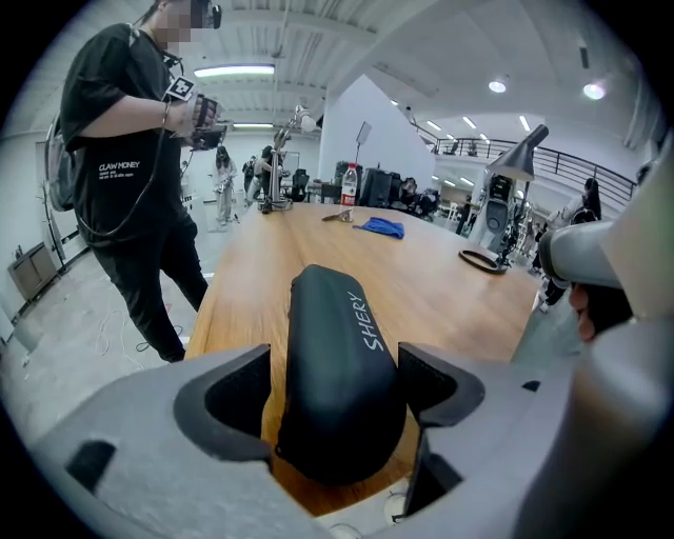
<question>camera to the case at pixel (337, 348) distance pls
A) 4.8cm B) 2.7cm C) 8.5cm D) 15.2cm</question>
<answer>C)</answer>
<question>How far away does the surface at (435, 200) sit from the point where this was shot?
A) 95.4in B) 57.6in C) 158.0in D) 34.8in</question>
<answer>C)</answer>
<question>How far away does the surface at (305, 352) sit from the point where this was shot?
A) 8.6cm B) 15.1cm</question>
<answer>A)</answer>
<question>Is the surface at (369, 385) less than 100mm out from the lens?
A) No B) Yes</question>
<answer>B)</answer>
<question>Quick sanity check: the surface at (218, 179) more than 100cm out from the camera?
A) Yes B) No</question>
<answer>A)</answer>
